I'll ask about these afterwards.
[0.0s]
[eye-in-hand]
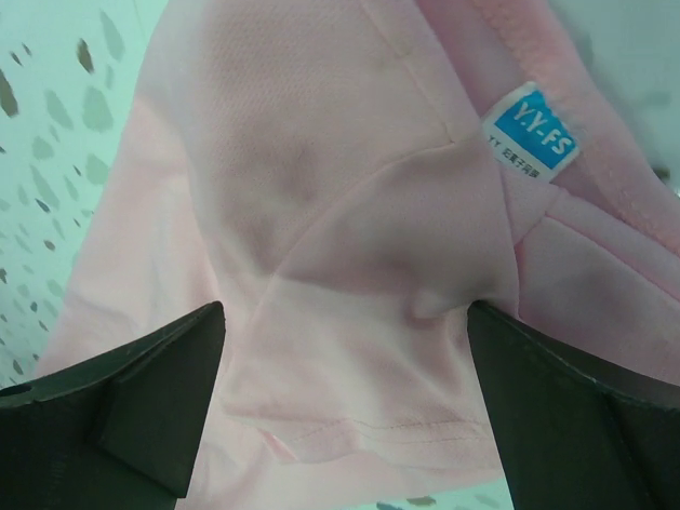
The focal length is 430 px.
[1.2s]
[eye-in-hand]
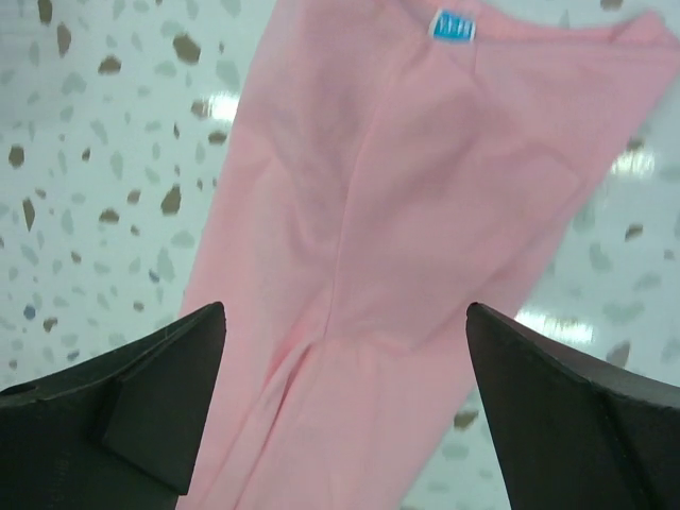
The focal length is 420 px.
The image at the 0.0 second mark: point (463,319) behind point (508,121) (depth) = 32 mm
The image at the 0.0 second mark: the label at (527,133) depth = 111 mm
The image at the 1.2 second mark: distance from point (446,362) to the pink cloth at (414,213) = 104 mm
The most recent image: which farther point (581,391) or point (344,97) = Point (344,97)
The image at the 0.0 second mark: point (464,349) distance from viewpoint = 148 mm
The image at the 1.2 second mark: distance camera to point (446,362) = 282 mm
